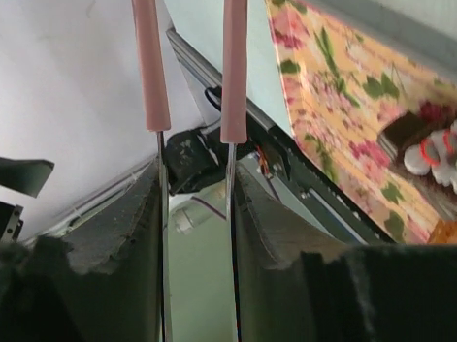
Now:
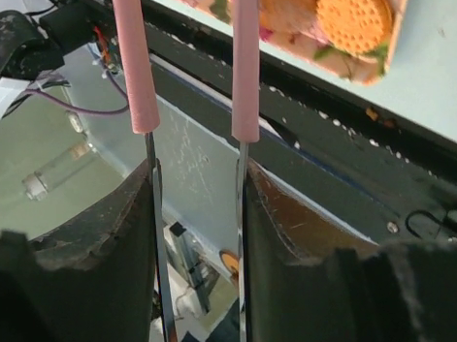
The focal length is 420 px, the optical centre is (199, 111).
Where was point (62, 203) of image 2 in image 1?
[205, 237]
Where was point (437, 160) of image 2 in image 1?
out of view
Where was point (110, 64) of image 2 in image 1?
[267, 172]
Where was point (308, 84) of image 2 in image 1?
out of view
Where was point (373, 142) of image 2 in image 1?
out of view
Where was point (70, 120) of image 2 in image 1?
hidden
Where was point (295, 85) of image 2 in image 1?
out of view
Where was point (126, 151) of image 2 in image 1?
hidden
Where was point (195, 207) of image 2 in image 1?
hidden
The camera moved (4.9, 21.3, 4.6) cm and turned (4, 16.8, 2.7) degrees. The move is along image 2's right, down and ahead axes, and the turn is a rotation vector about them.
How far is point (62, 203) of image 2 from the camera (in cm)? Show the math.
In image 1: (205, 237)
Lens distortion: small
Corrected for the turn = (205, 237) rotated by (-4, -16.8, -2.7) degrees = (84, 278)
Disparity in y = 278 - 203 = 75 px
Pixels from centre = 278 - 111 = 167 px
Depth = (focal length * move down - pixels from centre * move ahead) / disparity = (420 * 21.3 - 167 * 4.6) / 75 = (8946 - 768.2) / 75 = 8177.8 / 75 = 109.0 cm
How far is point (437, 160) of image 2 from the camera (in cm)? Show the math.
In image 1: out of view, so can't triangulate
Depth ≈ 29.0 cm
